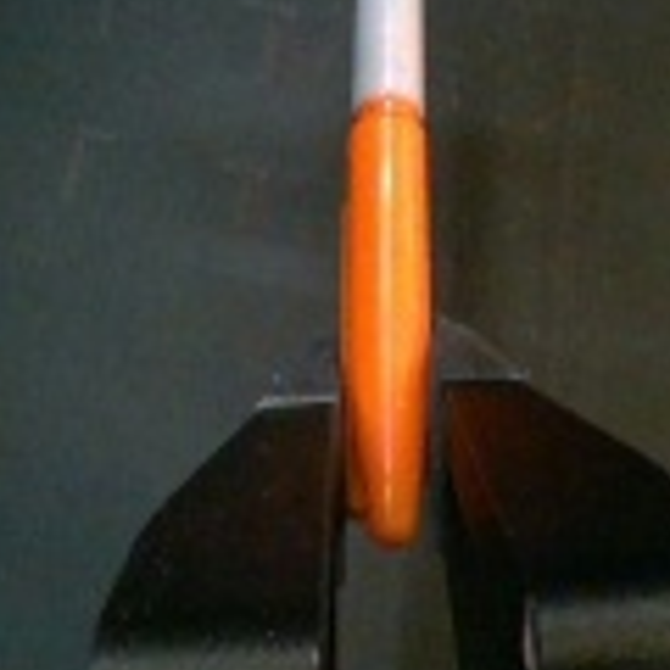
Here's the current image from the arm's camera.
Question: Work out how far pixel x=510, y=8 is from the camera's viewpoint.
A. 0.149 m B. 0.046 m C. 0.267 m D. 0.083 m
Answer: C.

Question: Can you tell how far pixel x=187, y=97 is from the camera?
A. 0.261 m B. 0.465 m
Answer: A.

Question: Tell me how far into the scene pixel x=544, y=86 sits, measured from the camera.
A. 0.263 m B. 0.135 m
Answer: A.

Question: Report the depth value at pixel x=147, y=25.
A. 0.264 m B. 0.374 m
Answer: A.

Question: What's the range from the camera to pixel x=108, y=142?
A. 0.258 m B. 0.161 m C. 0.101 m D. 0.063 m
Answer: A.

Question: From the camera, how far is pixel x=237, y=136?
A. 0.129 m B. 0.259 m
Answer: B.

